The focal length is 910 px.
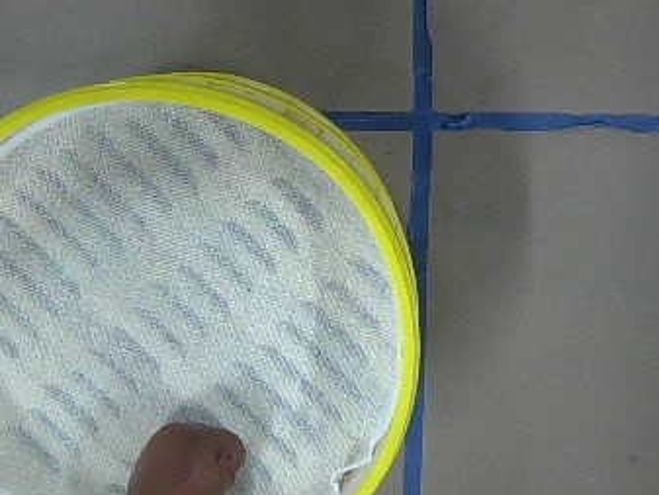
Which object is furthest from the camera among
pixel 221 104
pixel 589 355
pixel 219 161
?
pixel 589 355

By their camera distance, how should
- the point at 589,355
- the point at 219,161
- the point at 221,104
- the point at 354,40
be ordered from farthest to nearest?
the point at 589,355, the point at 354,40, the point at 219,161, the point at 221,104

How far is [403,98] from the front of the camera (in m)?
0.470

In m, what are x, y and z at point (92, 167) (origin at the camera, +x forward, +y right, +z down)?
(0.397, -0.102, -0.035)

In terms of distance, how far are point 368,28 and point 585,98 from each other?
11.9 centimetres

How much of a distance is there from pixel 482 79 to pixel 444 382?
16.6cm

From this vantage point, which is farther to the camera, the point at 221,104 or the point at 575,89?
the point at 575,89

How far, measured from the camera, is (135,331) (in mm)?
413

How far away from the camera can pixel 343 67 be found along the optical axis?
46.8 centimetres

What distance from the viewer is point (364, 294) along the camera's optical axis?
0.402m

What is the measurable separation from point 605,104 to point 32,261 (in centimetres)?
29.2

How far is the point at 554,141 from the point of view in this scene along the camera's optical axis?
471 millimetres

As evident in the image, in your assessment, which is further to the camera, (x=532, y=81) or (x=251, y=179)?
(x=532, y=81)

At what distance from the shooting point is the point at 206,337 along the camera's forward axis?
1.353ft

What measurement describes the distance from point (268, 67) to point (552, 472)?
273 mm

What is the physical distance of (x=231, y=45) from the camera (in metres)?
0.469

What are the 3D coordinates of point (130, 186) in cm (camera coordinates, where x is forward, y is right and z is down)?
(39.9, -8.6, -2.6)

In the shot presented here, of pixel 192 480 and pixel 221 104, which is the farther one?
pixel 192 480

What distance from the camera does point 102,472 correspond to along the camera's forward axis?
42.6 cm

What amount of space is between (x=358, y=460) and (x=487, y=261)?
5.39 inches

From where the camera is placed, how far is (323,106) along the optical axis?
1.551 feet

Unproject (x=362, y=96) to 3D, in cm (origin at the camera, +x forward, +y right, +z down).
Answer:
(47.1, 1.7, -7.8)

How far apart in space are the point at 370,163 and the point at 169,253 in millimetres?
126
